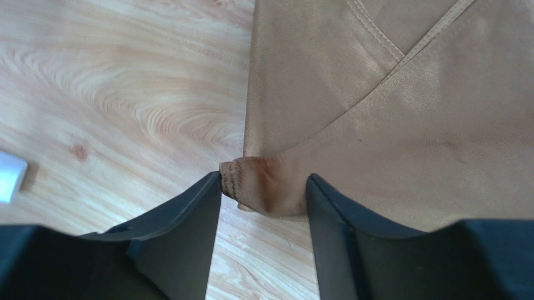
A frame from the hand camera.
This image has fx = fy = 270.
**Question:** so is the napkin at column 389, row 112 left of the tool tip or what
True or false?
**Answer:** False

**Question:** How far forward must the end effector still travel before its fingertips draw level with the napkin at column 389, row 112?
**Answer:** 5.6cm in the pointing direction.

